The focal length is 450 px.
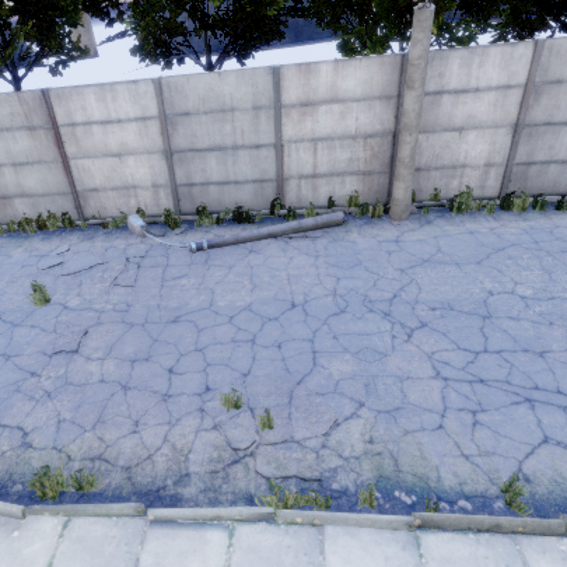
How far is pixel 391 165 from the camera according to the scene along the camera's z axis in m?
12.6

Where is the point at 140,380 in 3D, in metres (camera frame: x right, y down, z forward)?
(-2.38, 1.60, 7.09)

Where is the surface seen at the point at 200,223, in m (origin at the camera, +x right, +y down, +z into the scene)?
(-2.36, -1.67, 12.35)

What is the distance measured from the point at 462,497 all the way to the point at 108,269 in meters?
8.38

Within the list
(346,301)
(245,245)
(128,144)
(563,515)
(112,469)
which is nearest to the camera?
(563,515)

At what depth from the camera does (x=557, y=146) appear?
491 inches

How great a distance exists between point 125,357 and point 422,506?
507cm

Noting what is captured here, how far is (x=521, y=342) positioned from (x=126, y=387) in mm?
6454

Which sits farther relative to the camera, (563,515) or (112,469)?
(112,469)

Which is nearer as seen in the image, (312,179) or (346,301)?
(346,301)

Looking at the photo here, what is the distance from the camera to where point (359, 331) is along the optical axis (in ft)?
26.8

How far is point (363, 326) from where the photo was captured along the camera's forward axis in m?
8.28

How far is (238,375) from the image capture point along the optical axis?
7.18 metres

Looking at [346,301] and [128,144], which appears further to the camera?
[128,144]

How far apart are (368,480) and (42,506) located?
4.01m

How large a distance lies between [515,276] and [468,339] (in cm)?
252

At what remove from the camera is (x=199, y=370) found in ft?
23.9

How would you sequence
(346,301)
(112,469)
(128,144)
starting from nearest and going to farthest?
(112,469) < (346,301) < (128,144)

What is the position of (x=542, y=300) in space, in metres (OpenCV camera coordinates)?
(4.61, 0.33, 8.91)

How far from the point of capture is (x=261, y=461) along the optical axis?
574cm

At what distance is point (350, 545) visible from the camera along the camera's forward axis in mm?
4851

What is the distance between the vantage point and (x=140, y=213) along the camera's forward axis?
12606 mm

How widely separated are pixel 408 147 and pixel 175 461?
8.88 m
